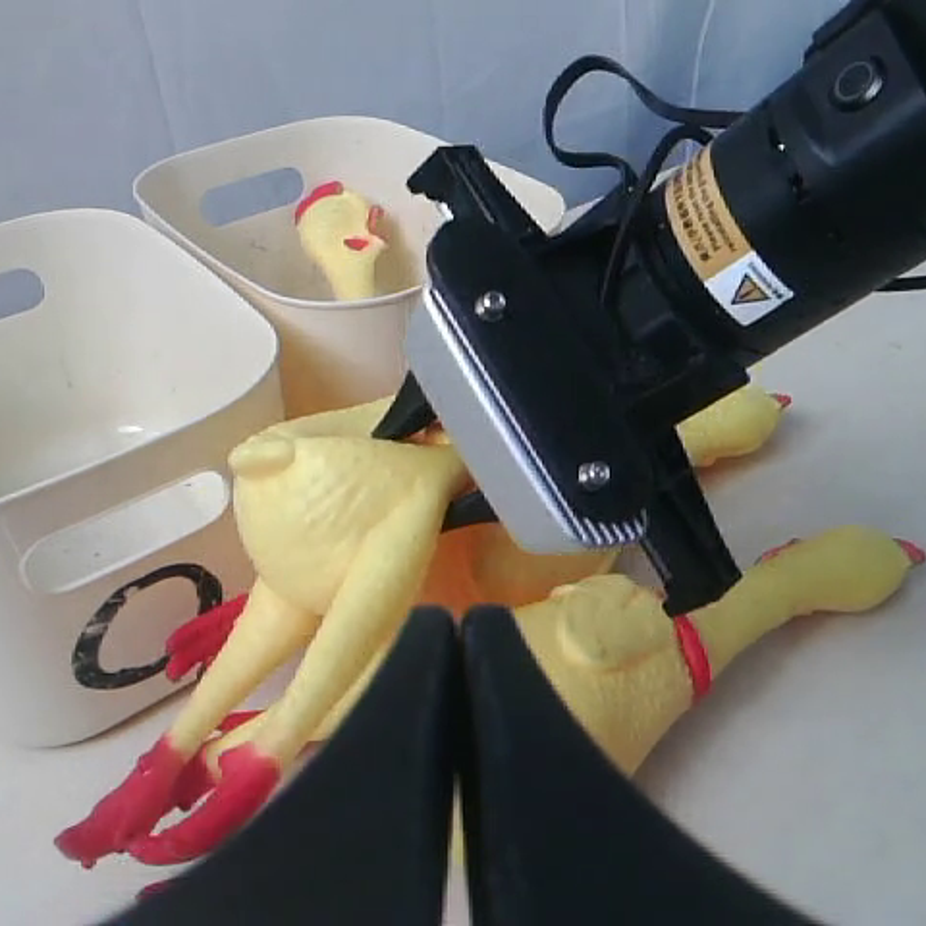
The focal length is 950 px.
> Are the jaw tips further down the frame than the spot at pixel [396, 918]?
nope
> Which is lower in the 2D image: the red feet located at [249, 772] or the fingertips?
the red feet located at [249, 772]
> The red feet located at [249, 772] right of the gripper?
nope
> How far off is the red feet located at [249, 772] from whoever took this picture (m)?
about 0.29 metres
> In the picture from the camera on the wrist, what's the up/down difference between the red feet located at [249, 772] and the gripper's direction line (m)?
0.13 metres down
